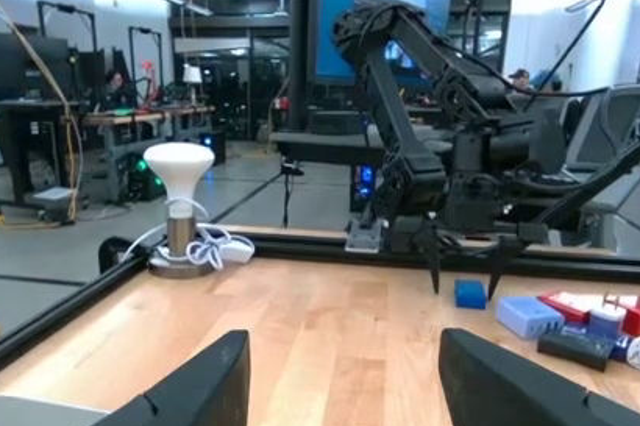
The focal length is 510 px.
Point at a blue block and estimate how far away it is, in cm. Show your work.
Position in the image: (526, 315)
Edges: (500, 301), (548, 330)
Size in the image = √((548 - 500)² + (330 - 301)²) = 56 px
Physical size ≈ 5.8 cm
Distance = focal length × physical size / size in the image = 510 × 5.8 / 56 = 52.8 cm
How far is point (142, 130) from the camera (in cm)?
509.7
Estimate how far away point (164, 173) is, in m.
0.664
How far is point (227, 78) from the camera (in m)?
5.223
